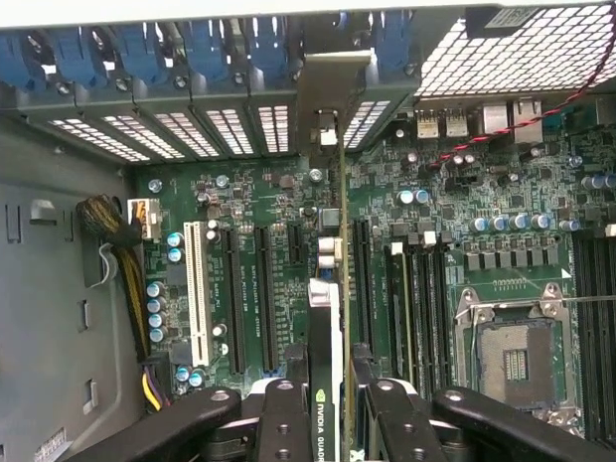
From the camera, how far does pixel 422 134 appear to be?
23.4cm

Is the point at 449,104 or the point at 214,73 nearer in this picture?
the point at 214,73

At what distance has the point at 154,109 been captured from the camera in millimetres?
145

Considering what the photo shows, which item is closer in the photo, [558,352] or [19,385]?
[19,385]

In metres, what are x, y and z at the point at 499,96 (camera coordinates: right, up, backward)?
(0.106, 0.075, -0.216)

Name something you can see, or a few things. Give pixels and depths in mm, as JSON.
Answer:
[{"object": "green motherboard", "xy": [465, 199], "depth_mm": 251}, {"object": "thin dark gpu", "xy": [325, 338], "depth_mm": 131}]

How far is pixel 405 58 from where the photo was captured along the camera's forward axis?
0.132 meters

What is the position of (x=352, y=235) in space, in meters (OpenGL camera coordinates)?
(0.028, -0.003, -0.246)

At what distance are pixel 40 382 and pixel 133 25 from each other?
135 mm

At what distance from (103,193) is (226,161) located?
0.072m

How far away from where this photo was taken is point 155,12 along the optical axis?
96 millimetres

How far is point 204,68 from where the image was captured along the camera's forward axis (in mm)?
127

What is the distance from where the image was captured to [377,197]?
0.249m

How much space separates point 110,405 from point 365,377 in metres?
0.154

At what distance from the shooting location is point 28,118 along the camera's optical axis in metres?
0.142

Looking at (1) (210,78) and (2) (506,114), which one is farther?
(2) (506,114)

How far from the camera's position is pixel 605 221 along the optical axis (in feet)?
0.830
